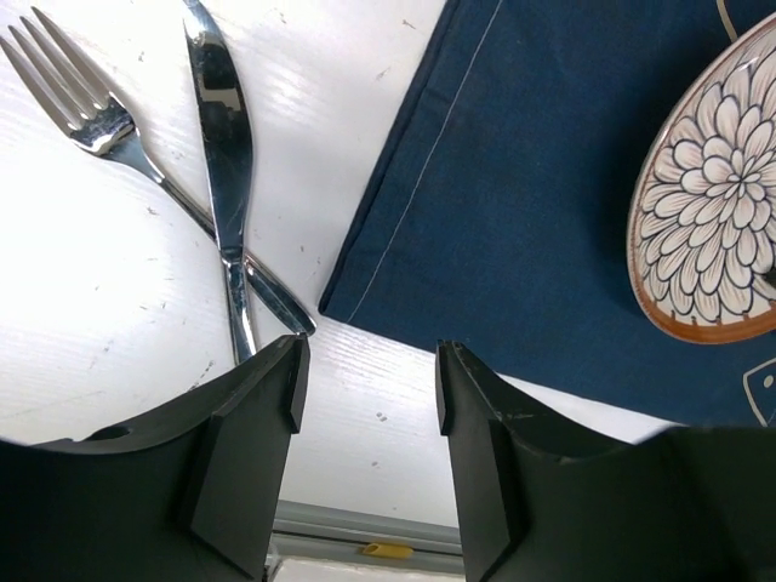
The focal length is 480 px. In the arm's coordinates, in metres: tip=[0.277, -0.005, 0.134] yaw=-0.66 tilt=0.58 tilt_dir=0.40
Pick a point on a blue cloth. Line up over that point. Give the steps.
Blue cloth: at (486, 241)
Going straight down, the gripper lands at: (308, 243)
Error right in the picture ≈ 0.106 m
Error up in the picture ≈ -0.005 m
Picture right, in the arm's axes = (cos(yaw), sin(yaw)) = (cos(-0.66), sin(-0.66)) = (0.790, -0.613)
Picture up, in the arm's axes = (-sin(yaw), cos(yaw)) = (0.613, 0.790)
Move = error right × picture right + error up × picture up = 0.106 × (0.790, -0.613) + (-0.005) × (0.613, 0.790) = (0.081, -0.069) m
Target = tip + move = (0.277, -0.005) + (0.081, -0.069) = (0.358, -0.074) m
Distance to move = √(0.081² + (-0.069)²) = 0.106 m
Lined up to begin with (within 0.02 m)? 0.106 ≥ 0.02, so no
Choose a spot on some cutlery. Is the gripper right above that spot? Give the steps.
Cutlery: at (224, 121)
Going straight down, the gripper lands at: (308, 243)
Error right in the picture ≈ -0.037 m
Error up in the picture ≈ 0.064 m
Picture right, in the arm's axes = (cos(yaw), sin(yaw)) = (cos(-0.66), sin(-0.66)) = (0.790, -0.613)
Picture up, in the arm's axes = (-sin(yaw), cos(yaw)) = (0.613, 0.790)
Move = error right × picture right + error up × picture up = -0.037 × (0.790, -0.613) + 0.064 × (0.613, 0.790) = (0.010, 0.073) m
Target = tip + move = (0.277, -0.005) + (0.010, 0.073) = (0.287, 0.068) m
Distance to move = √(0.010² + 0.073²) = 0.074 m
Lined up (within 0.02 m)? 0.074 ≥ 0.02, so no
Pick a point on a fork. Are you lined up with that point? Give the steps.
Fork: at (85, 108)
Going straight down, the gripper lands at: (308, 243)
Error right in the picture ≈ -0.092 m
Error up in the picture ≈ 0.070 m
Picture right, in the arm's axes = (cos(yaw), sin(yaw)) = (cos(-0.66), sin(-0.66)) = (0.790, -0.613)
Picture up, in the arm's axes = (-sin(yaw), cos(yaw)) = (0.613, 0.790)
Move = error right × picture right + error up × picture up = -0.092 × (0.790, -0.613) + 0.070 × (0.613, 0.790) = (-0.030, 0.112) m
Target = tip + move = (0.277, -0.005) + (-0.030, 0.112) = (0.247, 0.107) m
Distance to move = √((-0.030)² + 0.112²) = 0.116 m
Lined up (within 0.02 m)? 0.116 ≥ 0.02, so no
